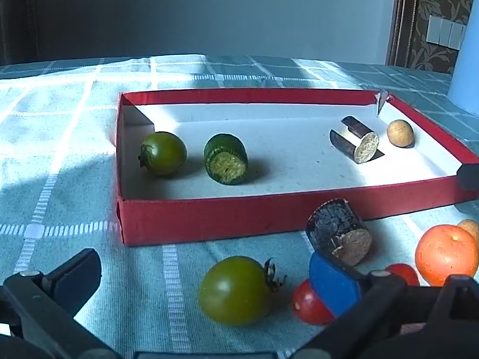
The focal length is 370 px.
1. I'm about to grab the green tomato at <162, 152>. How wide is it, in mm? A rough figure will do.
35mm
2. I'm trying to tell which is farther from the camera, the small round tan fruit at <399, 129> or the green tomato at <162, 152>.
The small round tan fruit
